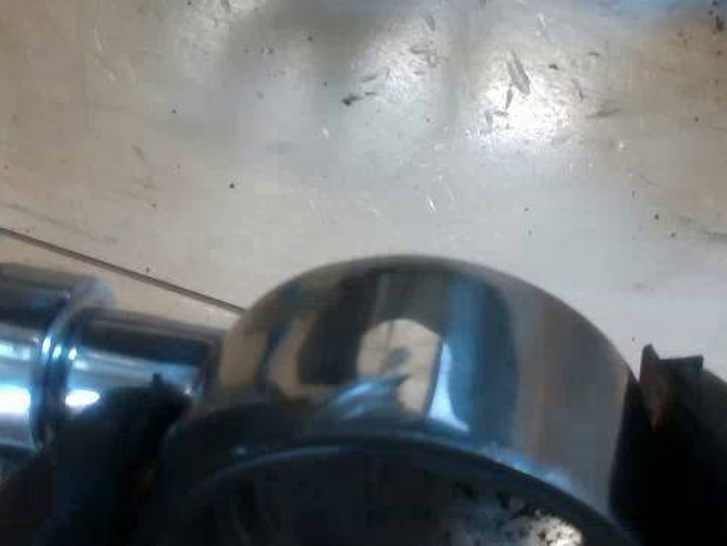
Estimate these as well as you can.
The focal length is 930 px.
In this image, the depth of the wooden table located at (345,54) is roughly 26 centimeters.
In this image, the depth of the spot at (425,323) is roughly 10 centimeters.
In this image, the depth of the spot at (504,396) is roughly 9 centimeters.
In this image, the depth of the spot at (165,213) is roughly 32 centimeters.
